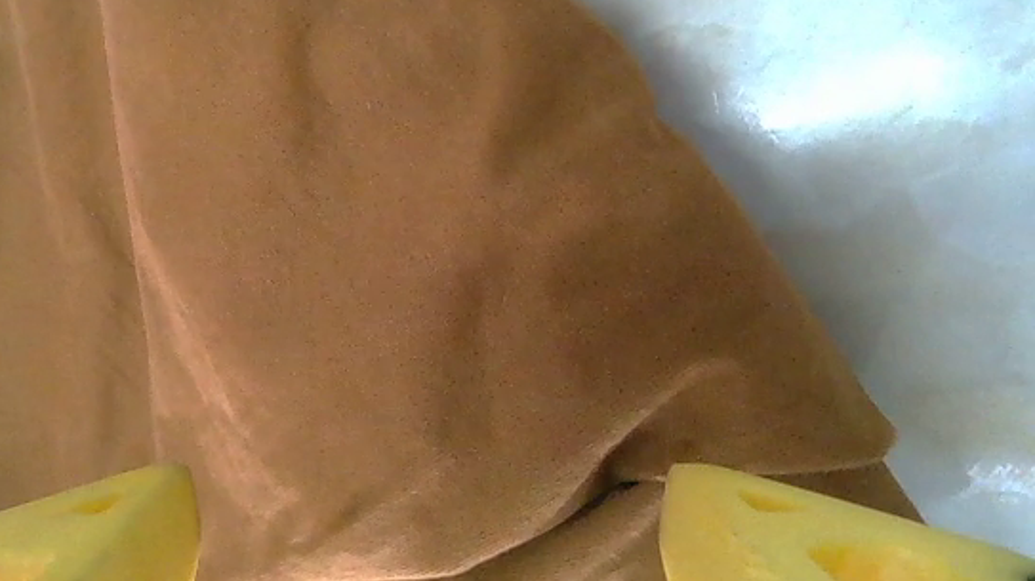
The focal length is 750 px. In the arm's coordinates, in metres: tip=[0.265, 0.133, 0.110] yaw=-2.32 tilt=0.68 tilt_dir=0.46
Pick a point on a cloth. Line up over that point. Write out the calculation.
Cloth: at (248, 168)
Spot straight below the gripper: (628, 345)
Offset right in the image ≈ -0.089 m
Offset up in the image ≈ 0.028 m
Image right, in the arm's axes = (cos(yaw), sin(yaw)) = (cos(-2.32), sin(-2.32)) = (-0.681, -0.732)
Image up, in the arm's axes = (-sin(yaw), cos(yaw)) = (0.732, -0.681)
Move = offset right * image right + offset up * image up = -0.089 * (-0.681, -0.732) + 0.028 * (0.732, -0.681) = (0.081, 0.046) m
Goal = tip + move = (0.265, 0.133) + (0.081, 0.046) = (0.346, 0.179) m
Length of the move = sqrt(0.081^2 + 0.046^2) = 0.093 m
Lined up to begin with (within 0.02 m)? 0.093 >= 0.02, so no
